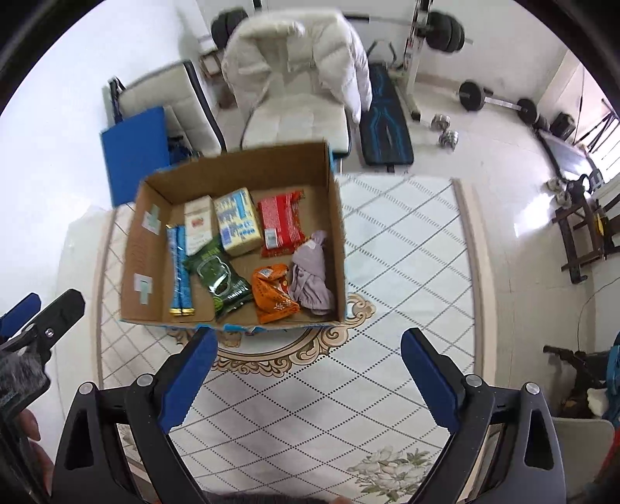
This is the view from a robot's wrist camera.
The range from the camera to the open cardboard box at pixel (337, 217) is 28.9 centimetres.
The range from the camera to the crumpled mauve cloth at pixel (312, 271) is 32.6 centimetres.
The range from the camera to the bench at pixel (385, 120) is 113.6 centimetres.
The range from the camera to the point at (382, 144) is 113.6 centimetres.
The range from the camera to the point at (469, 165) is 118.7 centimetres.
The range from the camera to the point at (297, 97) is 88.5 centimetres.
